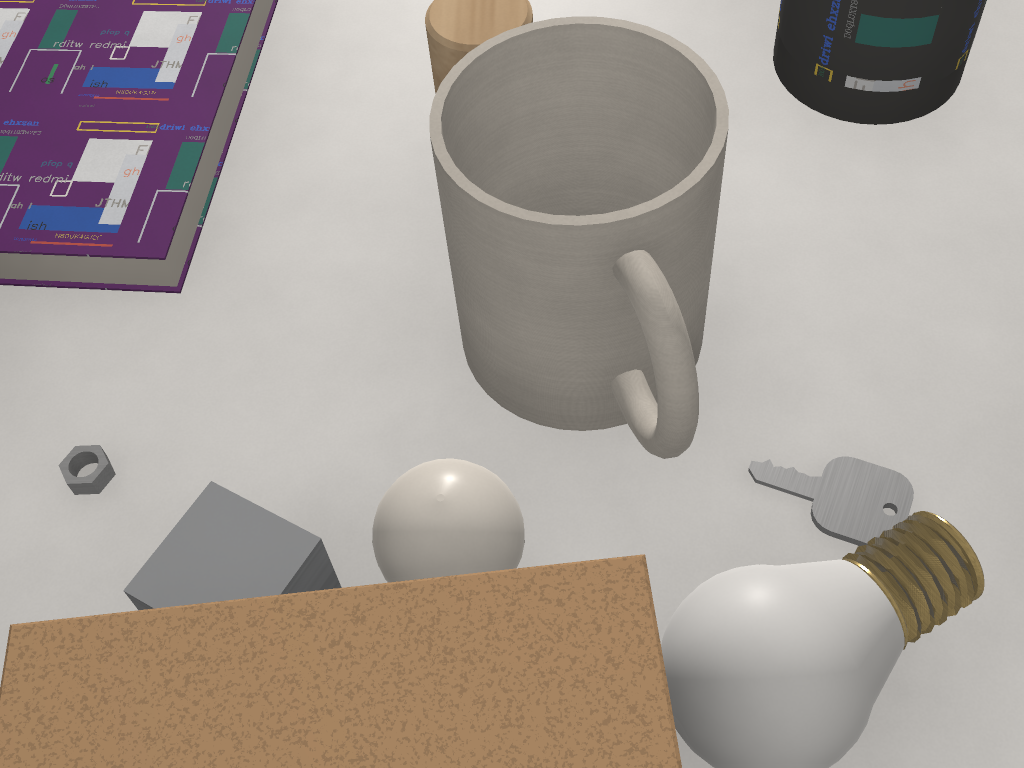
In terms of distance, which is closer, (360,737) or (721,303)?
(360,737)

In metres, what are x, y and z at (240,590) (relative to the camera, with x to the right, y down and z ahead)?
(-0.066, 0.050, 0.289)

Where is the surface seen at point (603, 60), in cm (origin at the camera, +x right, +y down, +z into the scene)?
(2.5, -8.9, 32.6)

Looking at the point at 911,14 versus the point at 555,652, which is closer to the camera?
the point at 555,652

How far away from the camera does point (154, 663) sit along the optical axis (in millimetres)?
225

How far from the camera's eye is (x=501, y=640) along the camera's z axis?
223mm

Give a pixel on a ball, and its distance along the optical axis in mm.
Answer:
(447, 523), 292 mm

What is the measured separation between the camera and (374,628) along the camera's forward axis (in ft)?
0.743

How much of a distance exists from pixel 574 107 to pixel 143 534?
17.4 centimetres

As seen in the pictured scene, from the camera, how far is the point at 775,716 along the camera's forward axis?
10.07 inches

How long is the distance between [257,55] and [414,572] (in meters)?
0.245

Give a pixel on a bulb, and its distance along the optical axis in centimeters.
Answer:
[808,644], 25.8 centimeters

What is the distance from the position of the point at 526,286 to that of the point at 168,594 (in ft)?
0.381

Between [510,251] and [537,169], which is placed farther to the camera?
[537,169]

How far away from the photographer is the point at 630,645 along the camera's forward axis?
221mm

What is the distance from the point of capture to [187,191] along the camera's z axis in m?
0.391

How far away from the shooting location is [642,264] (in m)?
0.283

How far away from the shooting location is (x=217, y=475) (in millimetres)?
349

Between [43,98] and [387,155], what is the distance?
124 mm
